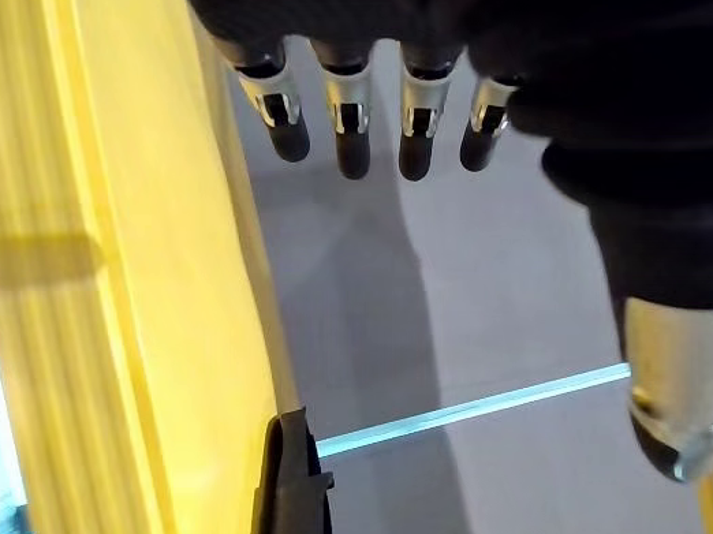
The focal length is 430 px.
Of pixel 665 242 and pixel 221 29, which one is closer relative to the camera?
pixel 665 242

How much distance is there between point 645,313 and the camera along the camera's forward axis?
66 mm

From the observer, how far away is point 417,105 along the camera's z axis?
0.177 metres

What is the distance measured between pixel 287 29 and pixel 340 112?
74mm

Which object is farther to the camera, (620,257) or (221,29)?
(221,29)

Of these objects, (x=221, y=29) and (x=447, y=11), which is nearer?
(x=447, y=11)

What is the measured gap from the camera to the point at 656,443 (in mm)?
80

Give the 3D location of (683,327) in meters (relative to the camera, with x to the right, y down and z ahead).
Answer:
(0.049, 0.009, 0.062)

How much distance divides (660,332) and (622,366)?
36.93 inches

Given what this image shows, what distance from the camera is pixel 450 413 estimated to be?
0.800 meters

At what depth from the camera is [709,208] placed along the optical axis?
1.92 inches

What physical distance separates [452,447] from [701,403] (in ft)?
2.642

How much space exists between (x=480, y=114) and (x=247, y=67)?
0.300 feet

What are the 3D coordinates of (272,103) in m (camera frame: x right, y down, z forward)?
(-0.027, -0.053, 0.146)

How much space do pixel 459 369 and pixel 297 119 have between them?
73.9cm

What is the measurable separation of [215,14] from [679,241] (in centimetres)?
8.4

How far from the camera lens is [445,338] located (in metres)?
0.818

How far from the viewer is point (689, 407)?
71 millimetres

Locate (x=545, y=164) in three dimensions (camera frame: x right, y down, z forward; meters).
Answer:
(0.031, -0.017, 0.069)

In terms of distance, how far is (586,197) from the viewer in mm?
62

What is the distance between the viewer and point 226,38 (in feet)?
0.304
